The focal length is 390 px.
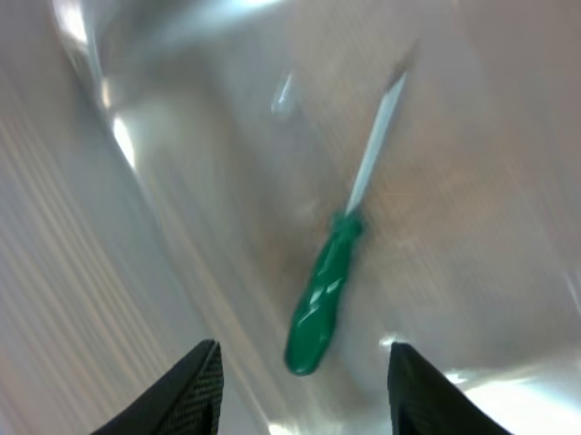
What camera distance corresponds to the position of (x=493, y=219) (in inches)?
6.36

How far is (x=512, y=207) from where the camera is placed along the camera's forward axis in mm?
159

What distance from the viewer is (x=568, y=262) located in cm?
15.9

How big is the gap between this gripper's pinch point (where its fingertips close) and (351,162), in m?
0.096

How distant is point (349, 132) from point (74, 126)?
5.14 inches

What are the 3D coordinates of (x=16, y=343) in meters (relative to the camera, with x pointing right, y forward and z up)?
(-0.155, 0.228, -0.072)

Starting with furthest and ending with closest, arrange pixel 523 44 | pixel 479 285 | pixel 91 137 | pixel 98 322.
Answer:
pixel 98 322
pixel 91 137
pixel 479 285
pixel 523 44

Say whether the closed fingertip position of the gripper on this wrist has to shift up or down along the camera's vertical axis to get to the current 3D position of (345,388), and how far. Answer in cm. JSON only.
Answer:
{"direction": "down", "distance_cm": 5.0}

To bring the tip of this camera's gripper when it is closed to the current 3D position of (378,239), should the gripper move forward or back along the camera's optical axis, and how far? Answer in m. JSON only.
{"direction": "forward", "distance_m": 0.078}

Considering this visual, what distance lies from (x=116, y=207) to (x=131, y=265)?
3.0 centimetres

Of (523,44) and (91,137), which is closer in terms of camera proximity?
(523,44)

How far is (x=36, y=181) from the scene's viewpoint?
201 mm

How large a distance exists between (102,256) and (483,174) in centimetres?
18.5

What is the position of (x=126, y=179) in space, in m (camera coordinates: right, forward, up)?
(-0.078, 0.191, 0.018)

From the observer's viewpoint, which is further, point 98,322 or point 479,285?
point 98,322

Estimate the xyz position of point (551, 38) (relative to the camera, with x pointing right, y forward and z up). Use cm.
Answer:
(9.9, 14.4, 6.8)

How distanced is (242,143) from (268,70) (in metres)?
0.033

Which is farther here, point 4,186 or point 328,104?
point 4,186

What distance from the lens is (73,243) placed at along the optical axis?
20.5cm

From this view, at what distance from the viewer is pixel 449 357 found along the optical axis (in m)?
0.179

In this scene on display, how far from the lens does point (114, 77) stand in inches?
7.13

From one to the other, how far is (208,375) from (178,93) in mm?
133

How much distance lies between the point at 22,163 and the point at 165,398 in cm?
18.6

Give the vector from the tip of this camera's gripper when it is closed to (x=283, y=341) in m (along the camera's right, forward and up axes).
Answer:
(-0.007, 0.099, -0.027)

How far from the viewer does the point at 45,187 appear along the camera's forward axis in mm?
201

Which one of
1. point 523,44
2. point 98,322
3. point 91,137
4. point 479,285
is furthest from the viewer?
point 98,322

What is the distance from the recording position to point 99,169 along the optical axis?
0.193m
